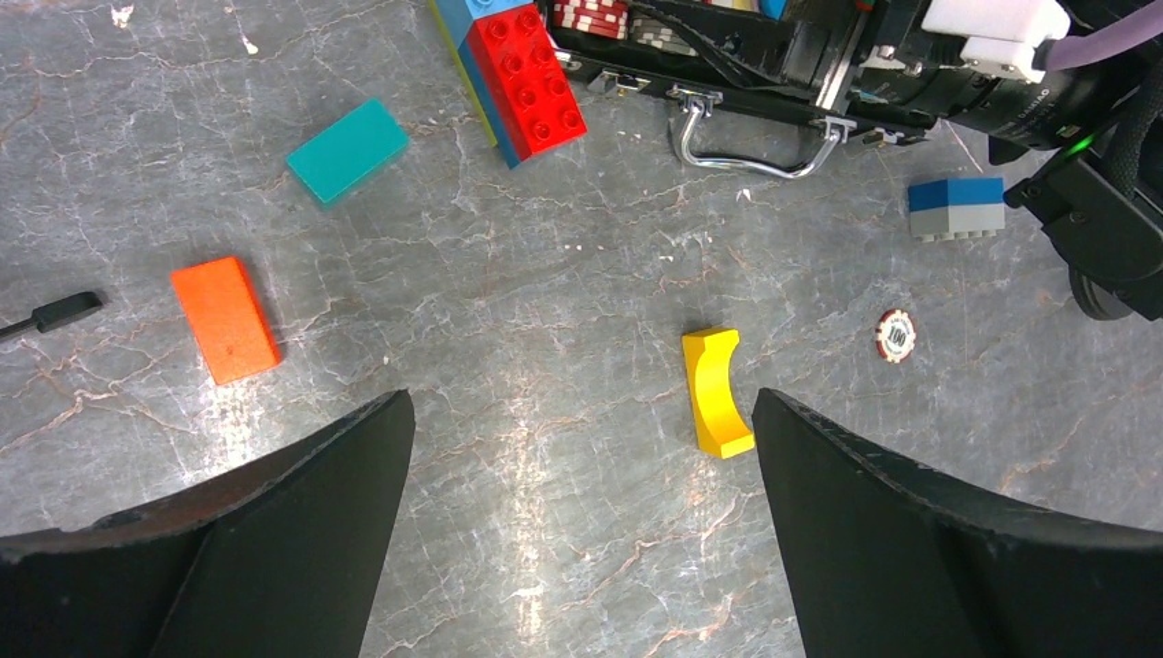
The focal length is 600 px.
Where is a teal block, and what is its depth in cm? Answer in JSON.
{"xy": [361, 143], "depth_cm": 26.9}
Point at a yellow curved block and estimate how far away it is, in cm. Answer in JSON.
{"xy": [708, 346], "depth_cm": 35.2}
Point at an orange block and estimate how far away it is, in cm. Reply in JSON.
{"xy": [211, 284], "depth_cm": 24.8}
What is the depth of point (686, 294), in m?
0.372
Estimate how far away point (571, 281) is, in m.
0.340
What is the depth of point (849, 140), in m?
0.423
